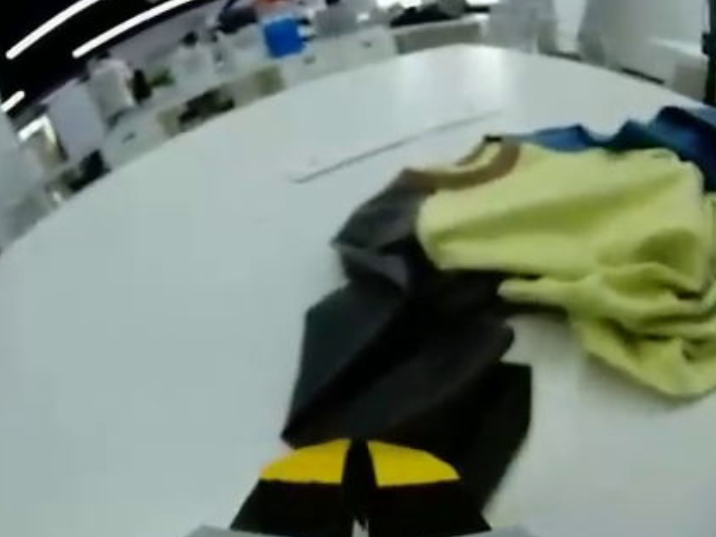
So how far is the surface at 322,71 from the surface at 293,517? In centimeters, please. ~236.7 cm
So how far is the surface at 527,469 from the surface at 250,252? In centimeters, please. ~25.3 cm
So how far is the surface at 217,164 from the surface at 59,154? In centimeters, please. ~206.6 cm
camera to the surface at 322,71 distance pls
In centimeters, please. ~204.3 cm
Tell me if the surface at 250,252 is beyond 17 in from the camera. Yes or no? no
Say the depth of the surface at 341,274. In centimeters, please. ~24.5 cm
